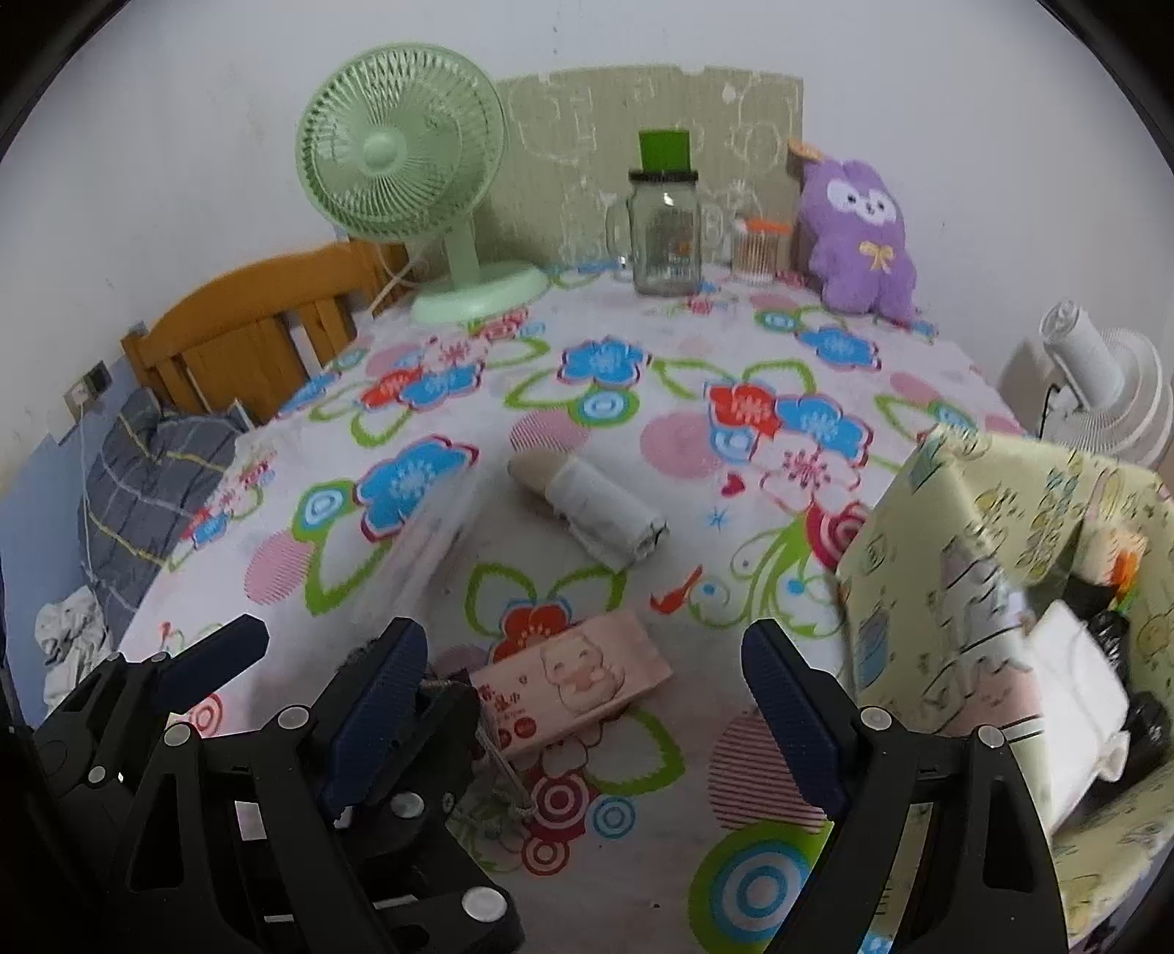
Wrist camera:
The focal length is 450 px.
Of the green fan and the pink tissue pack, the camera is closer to the pink tissue pack.
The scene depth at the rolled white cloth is 0.21 metres.
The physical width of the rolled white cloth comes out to 0.03 metres.
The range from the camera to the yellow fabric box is 0.09 metres.
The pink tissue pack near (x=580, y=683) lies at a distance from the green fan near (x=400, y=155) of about 0.42 metres.
